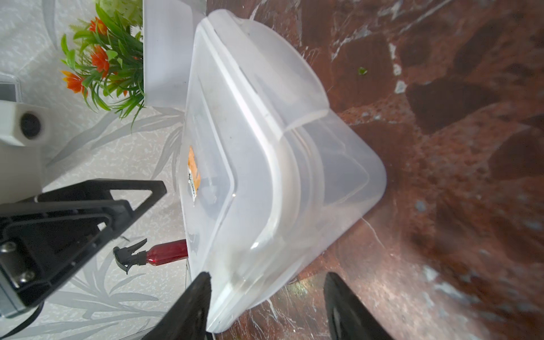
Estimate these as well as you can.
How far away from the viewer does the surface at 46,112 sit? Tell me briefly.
In camera coordinates, the surface at 46,112 has a depth of 39.5 centimeters.
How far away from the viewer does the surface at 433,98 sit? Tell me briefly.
In camera coordinates, the surface at 433,98 has a depth of 9.1 centimeters.
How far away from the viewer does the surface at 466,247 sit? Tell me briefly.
In camera coordinates, the surface at 466,247 has a depth of 8.2 centimeters.
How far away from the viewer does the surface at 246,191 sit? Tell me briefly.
In camera coordinates, the surface at 246,191 has a depth of 7.9 centimeters.
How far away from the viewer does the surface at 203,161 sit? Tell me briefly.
In camera coordinates, the surface at 203,161 has a depth of 12.5 centimeters.
